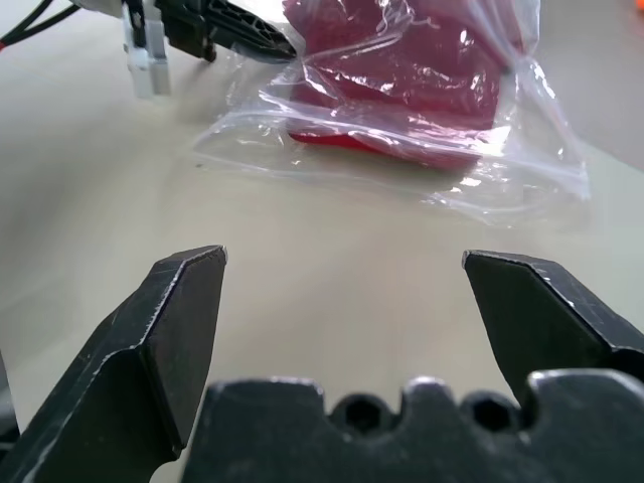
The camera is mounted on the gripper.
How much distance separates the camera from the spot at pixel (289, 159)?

25.7 centimetres

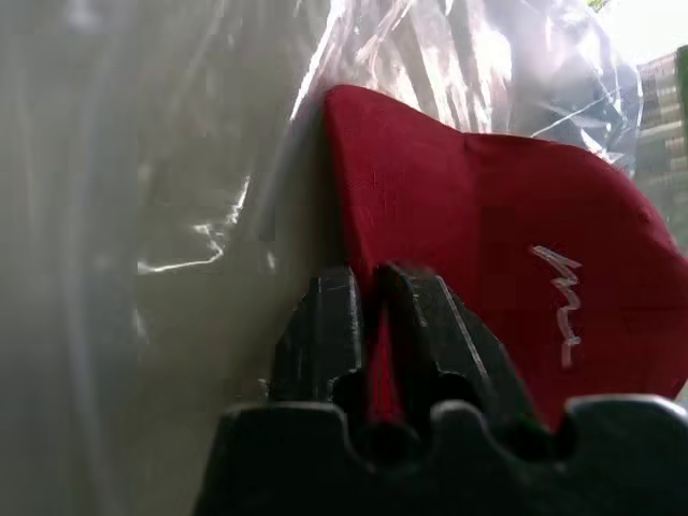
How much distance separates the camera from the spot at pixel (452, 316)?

7.4 centimetres

